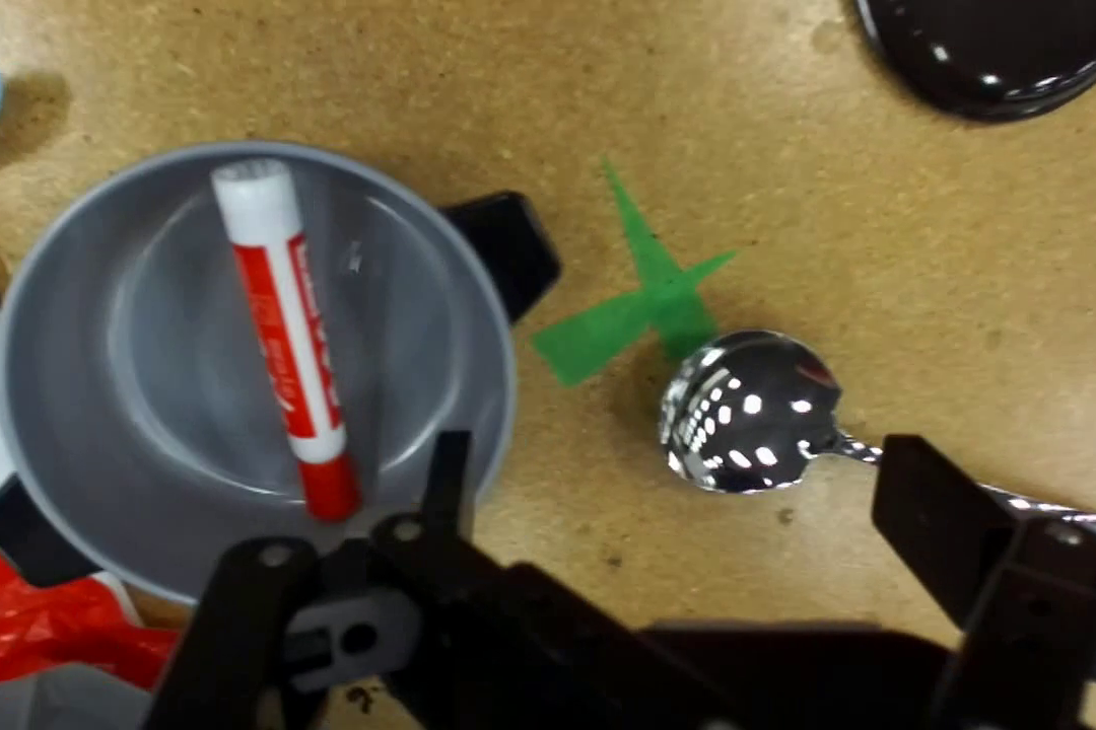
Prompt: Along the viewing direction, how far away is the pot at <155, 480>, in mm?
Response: 228 millimetres

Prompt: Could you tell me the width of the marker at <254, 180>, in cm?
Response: 1.7 centimetres

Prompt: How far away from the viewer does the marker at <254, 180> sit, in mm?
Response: 174 millimetres

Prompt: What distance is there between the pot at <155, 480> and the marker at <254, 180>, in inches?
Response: 4.3 inches

